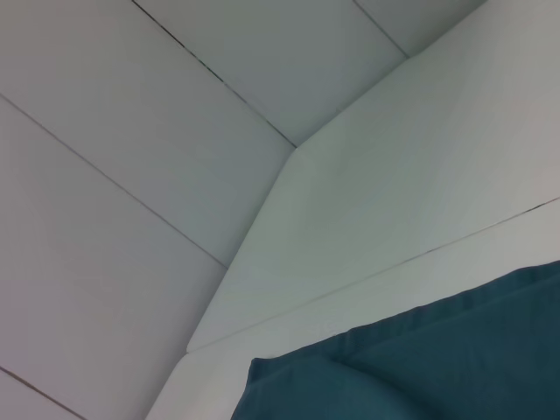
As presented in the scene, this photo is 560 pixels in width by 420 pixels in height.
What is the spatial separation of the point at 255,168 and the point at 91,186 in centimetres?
39.1

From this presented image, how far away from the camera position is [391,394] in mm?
434

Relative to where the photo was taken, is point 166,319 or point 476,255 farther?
point 166,319

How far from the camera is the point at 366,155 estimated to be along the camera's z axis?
88.5 cm

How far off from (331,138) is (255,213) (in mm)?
248

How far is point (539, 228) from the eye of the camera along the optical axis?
16.81 inches

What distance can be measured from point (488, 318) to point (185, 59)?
1004 mm

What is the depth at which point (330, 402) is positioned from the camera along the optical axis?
0.496 metres

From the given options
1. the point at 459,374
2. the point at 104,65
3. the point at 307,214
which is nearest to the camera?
the point at 459,374

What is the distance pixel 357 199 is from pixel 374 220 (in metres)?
0.105

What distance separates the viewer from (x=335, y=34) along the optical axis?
1071 millimetres

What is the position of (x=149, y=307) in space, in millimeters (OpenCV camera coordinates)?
(-257, 180, 1005)

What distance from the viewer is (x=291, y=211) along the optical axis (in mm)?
1022

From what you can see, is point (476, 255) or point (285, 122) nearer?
point (476, 255)

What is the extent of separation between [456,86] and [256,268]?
1.487ft

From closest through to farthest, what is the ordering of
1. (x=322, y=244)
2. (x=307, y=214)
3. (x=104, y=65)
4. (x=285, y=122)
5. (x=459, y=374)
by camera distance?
1. (x=459, y=374)
2. (x=322, y=244)
3. (x=307, y=214)
4. (x=104, y=65)
5. (x=285, y=122)

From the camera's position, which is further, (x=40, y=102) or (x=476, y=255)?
(x=40, y=102)

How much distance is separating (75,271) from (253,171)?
0.475 meters

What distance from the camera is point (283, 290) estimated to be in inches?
30.78

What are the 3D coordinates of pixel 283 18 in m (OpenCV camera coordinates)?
(-0.002, -0.394, 1.084)

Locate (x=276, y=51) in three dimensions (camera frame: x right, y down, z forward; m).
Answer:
(-0.020, -0.348, 1.145)

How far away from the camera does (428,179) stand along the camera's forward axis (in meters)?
0.644

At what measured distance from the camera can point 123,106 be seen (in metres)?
1.115
